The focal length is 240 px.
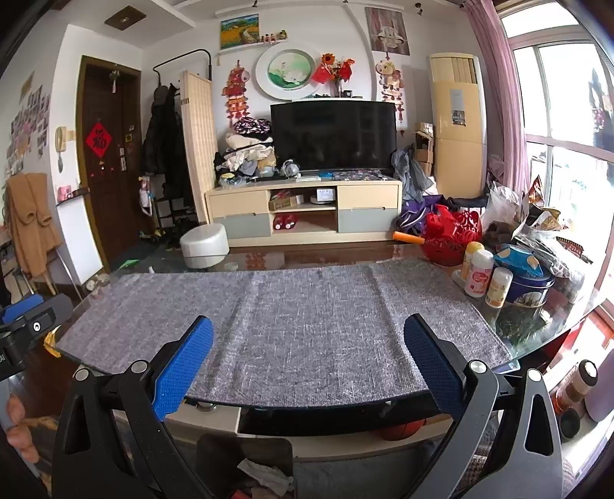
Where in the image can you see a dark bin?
[245,453]

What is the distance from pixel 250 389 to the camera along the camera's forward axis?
0.300m

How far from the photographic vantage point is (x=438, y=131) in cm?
156.3

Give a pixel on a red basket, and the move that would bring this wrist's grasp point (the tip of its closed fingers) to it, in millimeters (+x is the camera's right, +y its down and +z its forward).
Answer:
[453, 238], offset (378, -73, 398)

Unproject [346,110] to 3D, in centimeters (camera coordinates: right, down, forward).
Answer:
(33.7, -120.8, 173.6)

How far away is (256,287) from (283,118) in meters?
1.705

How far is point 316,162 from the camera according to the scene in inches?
74.96

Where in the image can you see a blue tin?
(528, 286)

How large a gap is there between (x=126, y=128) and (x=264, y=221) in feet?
6.486

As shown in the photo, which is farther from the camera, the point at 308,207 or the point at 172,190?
the point at 172,190

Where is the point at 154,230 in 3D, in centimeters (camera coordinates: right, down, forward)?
(-158.4, -23.3, 209.9)

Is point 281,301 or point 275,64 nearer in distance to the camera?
point 281,301

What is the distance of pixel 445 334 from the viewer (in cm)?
36.0

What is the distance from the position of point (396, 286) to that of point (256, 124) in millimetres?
1784

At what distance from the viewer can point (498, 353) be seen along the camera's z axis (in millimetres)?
285

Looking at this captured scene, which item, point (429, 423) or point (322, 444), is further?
point (322, 444)

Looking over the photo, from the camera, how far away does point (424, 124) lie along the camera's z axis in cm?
156.6

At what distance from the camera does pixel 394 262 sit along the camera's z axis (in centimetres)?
62.3

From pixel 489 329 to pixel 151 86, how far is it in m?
3.035

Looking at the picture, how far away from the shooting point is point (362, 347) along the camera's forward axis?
0.365m
